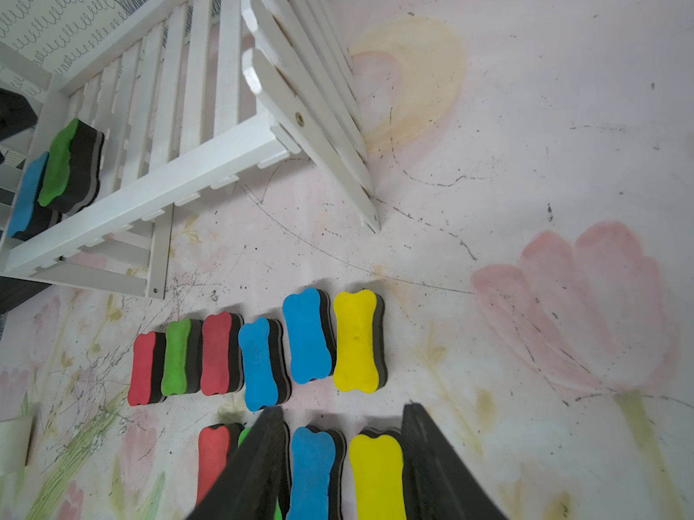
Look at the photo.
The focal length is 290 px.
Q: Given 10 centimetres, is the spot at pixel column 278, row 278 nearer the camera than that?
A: no
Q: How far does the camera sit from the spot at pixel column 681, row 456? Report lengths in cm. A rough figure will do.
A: 16 centimetres
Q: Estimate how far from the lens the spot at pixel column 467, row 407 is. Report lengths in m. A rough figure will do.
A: 0.20 metres
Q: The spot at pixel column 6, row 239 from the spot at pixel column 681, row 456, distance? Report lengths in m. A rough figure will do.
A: 0.48 metres
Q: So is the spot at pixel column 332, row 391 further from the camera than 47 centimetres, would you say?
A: no
